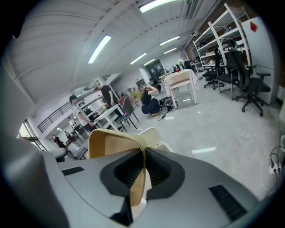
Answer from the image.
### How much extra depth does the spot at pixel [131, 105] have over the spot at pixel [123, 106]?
0.32 m

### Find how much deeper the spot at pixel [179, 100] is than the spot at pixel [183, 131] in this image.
0.83 m

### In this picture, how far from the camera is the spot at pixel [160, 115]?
1.69 m

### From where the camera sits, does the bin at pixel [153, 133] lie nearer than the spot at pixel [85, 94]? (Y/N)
Y

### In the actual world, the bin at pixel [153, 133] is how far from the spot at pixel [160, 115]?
1.23 m

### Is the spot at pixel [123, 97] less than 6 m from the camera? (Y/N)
Y

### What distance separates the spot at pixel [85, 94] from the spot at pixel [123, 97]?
1.56 m

